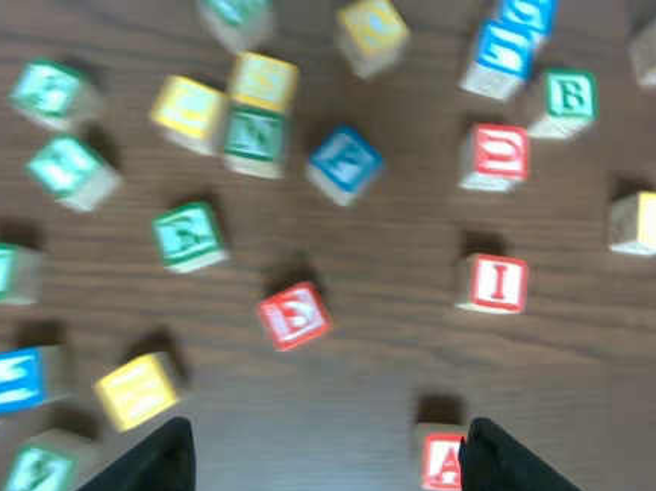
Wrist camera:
[request] how much left or right till im lined up with the yellow block at (137, 394)
[reply] Left: 9.8cm.
[request] Straight-line distance, gripper fingertips to the blue block at (6, 373)?
[reply] Around 23.0cm.
[request] What distance along the pointing axis separates the jaws from the yellow block at (137, 394)?
[reply] Around 13.2cm.
